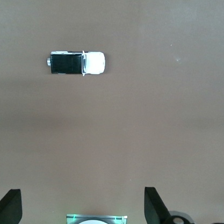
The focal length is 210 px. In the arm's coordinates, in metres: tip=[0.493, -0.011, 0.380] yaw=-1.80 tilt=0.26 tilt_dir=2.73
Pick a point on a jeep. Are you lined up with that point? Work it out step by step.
Jeep: pixel (77, 63)
Going straight down, the gripper lands at: (100, 87)
Error right in the image ≈ -0.051 m
Error up in the image ≈ 0.065 m
Image right, in the arm's axes = (cos(yaw), sin(yaw)) = (cos(-1.80), sin(-1.80)) = (-0.227, -0.974)
Image up, in the arm's axes = (-sin(yaw), cos(yaw)) = (0.974, -0.227)
Move = error right · image right + error up · image up = -0.051 · (-0.227, -0.974) + 0.065 · (0.974, -0.227) = (0.075, 0.035) m
New position = tip + move = (0.493, -0.011) + (0.075, 0.035) = (0.568, 0.024) m
Distance to move = √(0.075² + 0.035²) = 0.083 m
Lined up (within 0.02 m)? 0.083 ≥ 0.02, so no
